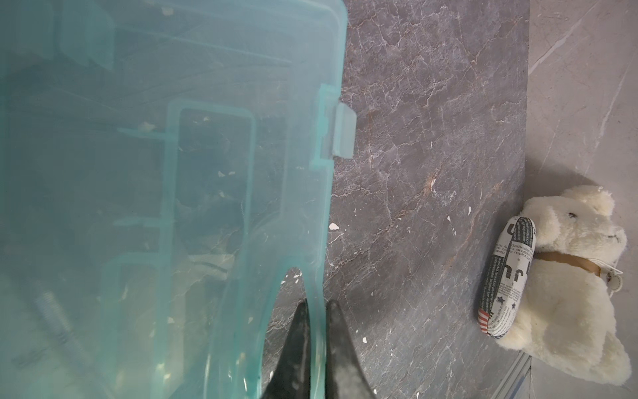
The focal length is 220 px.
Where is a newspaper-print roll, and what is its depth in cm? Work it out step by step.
Position in the image: (512, 255)
Opposite edges: (490, 336), (522, 217)
Apparent span = sqrt((522 - 490)^2 + (336 - 217)^2) = 123 px
Real span ≈ 15.4 cm
Depth = focal length * real span / apparent span = 220 * 15.4 / 123 = 27.5 cm
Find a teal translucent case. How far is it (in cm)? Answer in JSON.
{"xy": [176, 121], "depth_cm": 10.2}
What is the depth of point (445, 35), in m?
0.219
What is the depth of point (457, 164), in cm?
25.0
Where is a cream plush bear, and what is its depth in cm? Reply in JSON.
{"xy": [563, 329], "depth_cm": 28.3}
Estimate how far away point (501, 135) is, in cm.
30.7
